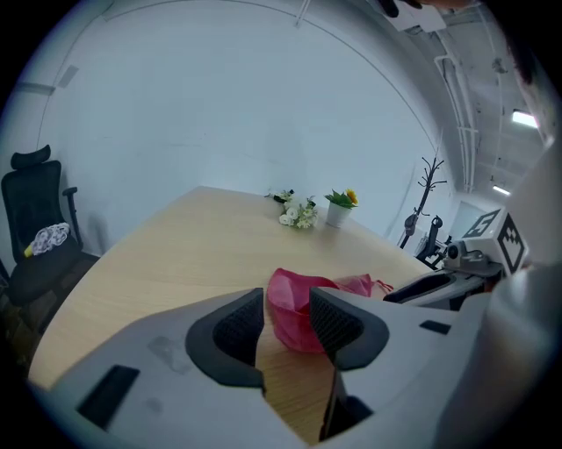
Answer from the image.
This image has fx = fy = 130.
nearest to cam (pixel (295,225)|pixel (348,145)): pixel (295,225)
line length pixel (321,139) to the flowers at pixel (299,212) (millimeters): 639
closer to viewer pixel (321,139) vs the flowers at pixel (299,212): flowers at pixel (299,212)
camera-to-pixel (361,133) distance (millimeters): 800
pixel (291,116) camera depth (millimeters): 642
measured depth of pixel (220,257) (millimeters): 214
